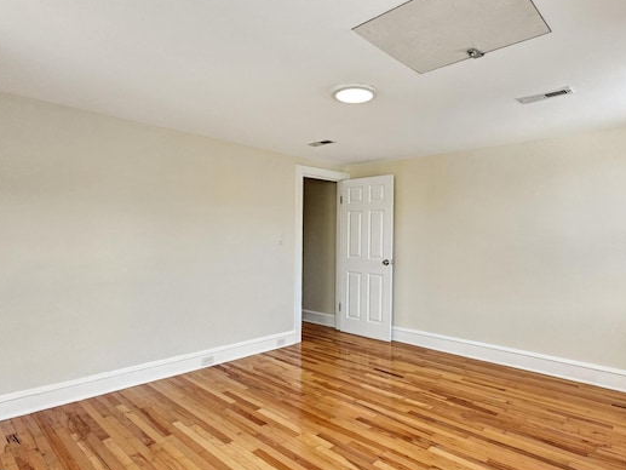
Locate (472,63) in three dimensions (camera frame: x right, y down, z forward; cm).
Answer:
(93, -99, 221)

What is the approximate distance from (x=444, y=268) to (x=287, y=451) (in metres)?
2.97

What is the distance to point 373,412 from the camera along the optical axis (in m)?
2.87

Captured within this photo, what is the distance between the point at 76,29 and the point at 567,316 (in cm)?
447

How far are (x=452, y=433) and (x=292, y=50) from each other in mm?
2650

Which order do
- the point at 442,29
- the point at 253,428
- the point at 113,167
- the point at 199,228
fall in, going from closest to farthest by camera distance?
1. the point at 442,29
2. the point at 253,428
3. the point at 113,167
4. the point at 199,228

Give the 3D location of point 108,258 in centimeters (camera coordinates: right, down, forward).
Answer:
(-176, 20, 323)

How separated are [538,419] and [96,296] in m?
3.62

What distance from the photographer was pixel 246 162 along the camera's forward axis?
4265 mm

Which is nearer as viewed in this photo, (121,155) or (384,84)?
(384,84)

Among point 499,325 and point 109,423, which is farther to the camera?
point 499,325

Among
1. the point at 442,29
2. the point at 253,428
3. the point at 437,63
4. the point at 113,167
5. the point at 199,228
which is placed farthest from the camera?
the point at 199,228

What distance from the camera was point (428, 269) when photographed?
4689 millimetres

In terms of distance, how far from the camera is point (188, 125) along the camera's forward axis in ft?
11.5

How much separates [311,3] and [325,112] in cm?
141

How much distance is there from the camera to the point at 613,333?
11.3 ft

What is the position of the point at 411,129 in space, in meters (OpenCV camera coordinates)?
(0.91, -0.98, 3.53)

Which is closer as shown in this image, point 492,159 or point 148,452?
point 148,452

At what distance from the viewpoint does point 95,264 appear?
3.15m

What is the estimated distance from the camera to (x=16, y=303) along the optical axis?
2768 millimetres

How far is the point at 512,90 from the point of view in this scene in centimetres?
259

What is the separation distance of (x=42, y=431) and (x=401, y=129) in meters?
3.66

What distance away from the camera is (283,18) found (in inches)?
70.1
